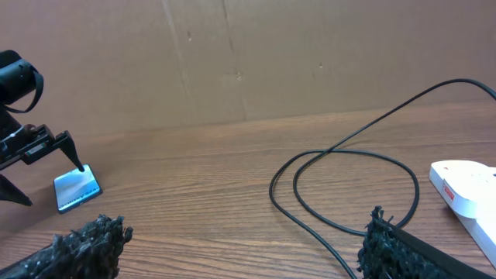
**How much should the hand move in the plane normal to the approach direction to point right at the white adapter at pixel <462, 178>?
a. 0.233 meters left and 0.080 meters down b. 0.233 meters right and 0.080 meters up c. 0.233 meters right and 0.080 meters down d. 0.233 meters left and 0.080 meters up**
c

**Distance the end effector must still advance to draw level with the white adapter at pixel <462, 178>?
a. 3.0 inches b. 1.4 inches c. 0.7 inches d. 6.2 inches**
d

